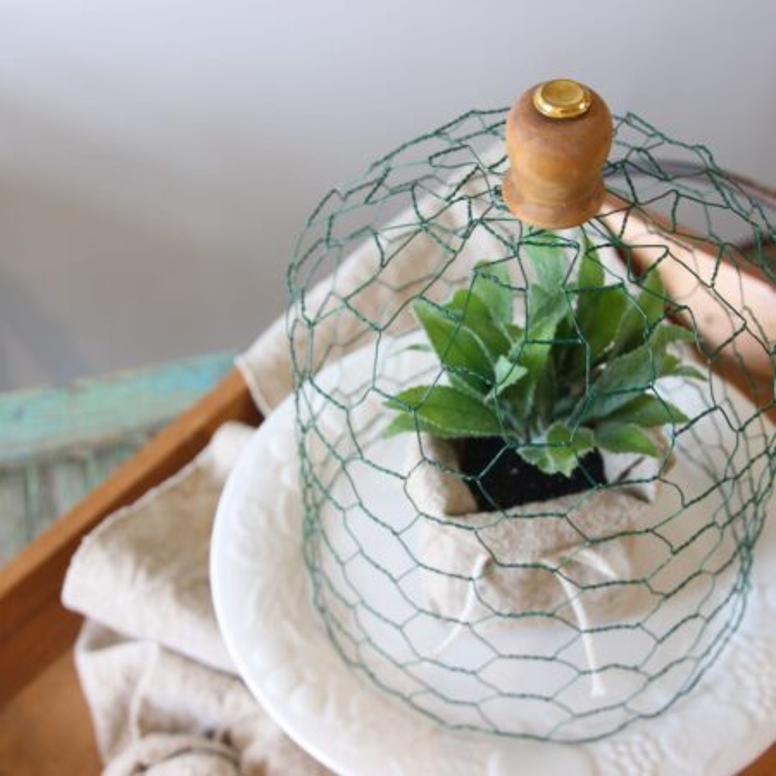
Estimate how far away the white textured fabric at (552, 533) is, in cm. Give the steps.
Endpoints: (405, 488), (656, 488)
Real size ≈ 10.0 cm
Size in pixels = 656 − 405 = 251 px
Focal length ≈ 1080 px
Distance from the camera = focal length × real size / size in pixels = 1080 × 10.0 / 251 = 43.0 cm
